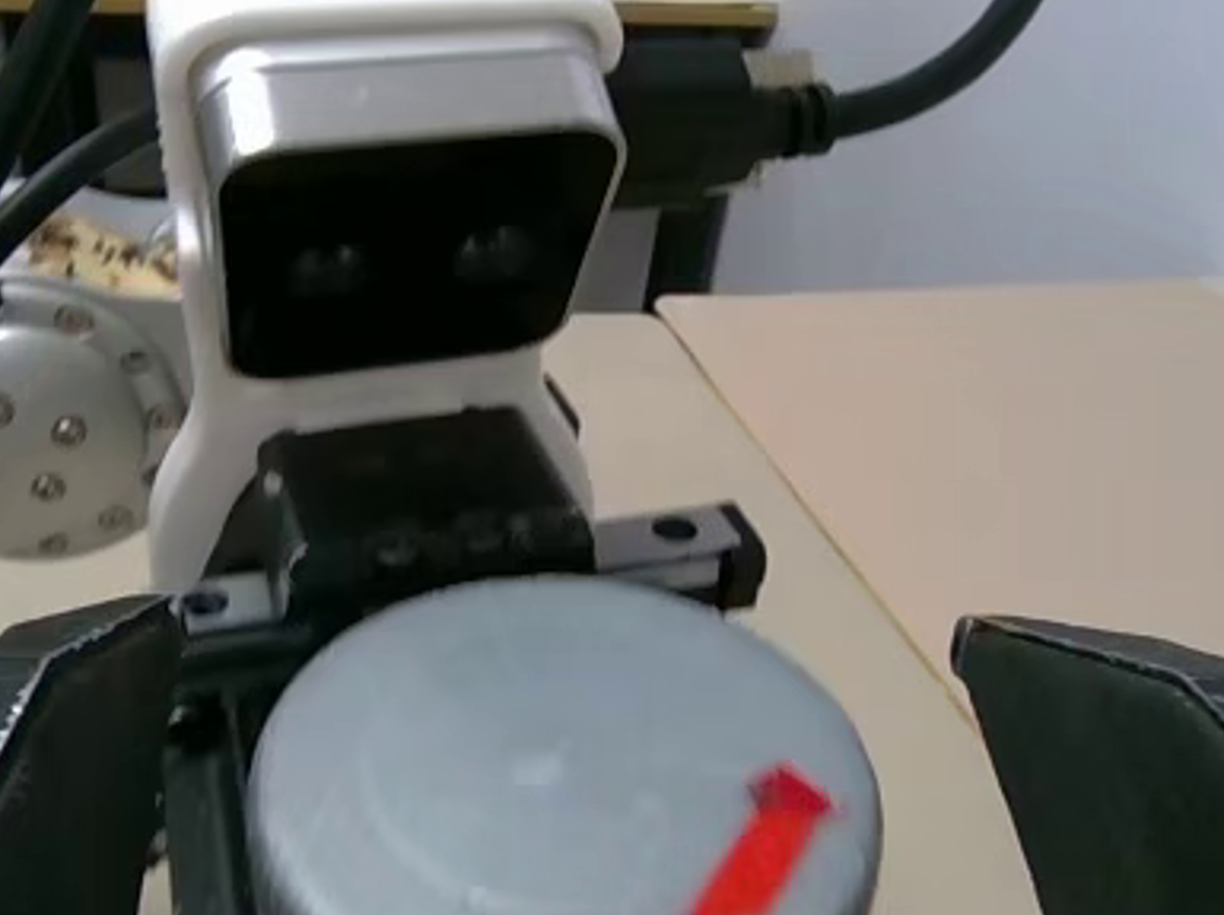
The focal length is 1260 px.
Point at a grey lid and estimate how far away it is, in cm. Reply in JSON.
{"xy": [503, 783], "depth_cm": 9.0}
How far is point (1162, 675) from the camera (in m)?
0.078
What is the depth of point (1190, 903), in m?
0.073
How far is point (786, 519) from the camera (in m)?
0.538
